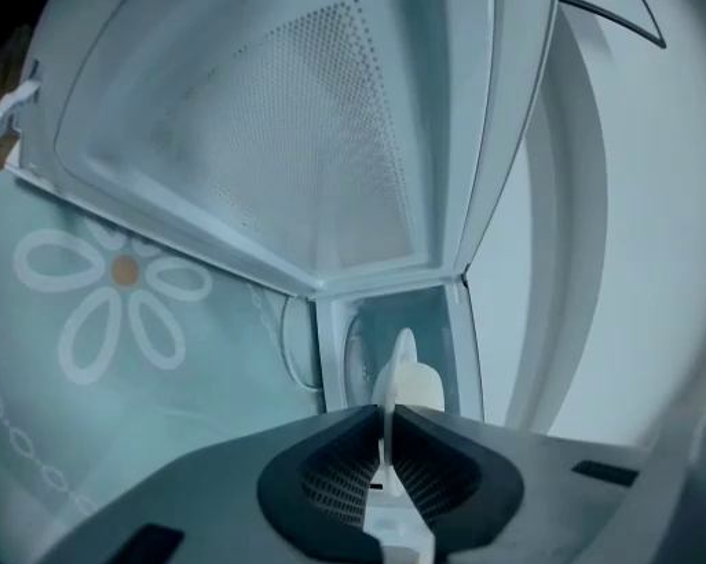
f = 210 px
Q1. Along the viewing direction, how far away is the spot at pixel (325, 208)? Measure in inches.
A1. About 6.2 in.

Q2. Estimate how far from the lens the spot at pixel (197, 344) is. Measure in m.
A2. About 0.166 m.

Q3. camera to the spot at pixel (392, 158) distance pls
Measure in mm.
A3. About 112 mm.

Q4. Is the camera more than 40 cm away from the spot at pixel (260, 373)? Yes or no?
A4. No.

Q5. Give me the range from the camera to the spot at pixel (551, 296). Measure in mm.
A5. About 541 mm.

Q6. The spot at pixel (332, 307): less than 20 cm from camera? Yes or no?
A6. No.

